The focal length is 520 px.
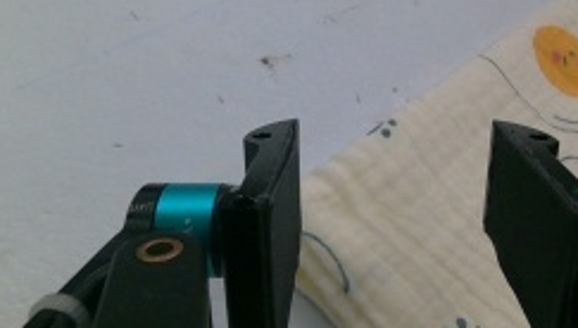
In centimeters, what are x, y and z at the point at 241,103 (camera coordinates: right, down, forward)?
(-1.7, -2.2, 19.2)

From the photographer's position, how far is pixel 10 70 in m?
0.190

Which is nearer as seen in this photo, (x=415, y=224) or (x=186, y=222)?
(x=186, y=222)

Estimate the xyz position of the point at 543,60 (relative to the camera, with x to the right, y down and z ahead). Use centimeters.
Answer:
(11.7, -4.7, 22.4)

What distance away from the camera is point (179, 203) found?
82 mm

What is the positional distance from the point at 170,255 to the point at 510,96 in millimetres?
181

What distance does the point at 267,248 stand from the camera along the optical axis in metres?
0.077

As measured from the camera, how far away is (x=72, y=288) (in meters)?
0.072

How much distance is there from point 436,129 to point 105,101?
0.120 m

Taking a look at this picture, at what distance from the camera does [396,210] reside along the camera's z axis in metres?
0.171

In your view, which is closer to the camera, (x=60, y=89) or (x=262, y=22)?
(x=60, y=89)

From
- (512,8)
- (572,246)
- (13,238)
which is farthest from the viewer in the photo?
(512,8)

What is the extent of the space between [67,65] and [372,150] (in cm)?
11.5

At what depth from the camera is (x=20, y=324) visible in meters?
0.141

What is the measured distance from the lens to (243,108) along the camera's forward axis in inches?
7.52

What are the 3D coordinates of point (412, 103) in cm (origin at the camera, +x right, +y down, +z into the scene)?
(4.9, -2.4, 20.0)

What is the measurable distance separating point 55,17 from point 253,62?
7.8 cm

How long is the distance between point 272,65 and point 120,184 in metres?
0.075

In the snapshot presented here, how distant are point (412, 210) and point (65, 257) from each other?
0.347ft

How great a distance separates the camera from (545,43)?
0.230 meters

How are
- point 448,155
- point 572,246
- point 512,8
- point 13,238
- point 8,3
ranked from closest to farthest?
point 572,246, point 13,238, point 448,155, point 8,3, point 512,8

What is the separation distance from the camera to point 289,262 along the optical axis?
0.291 ft
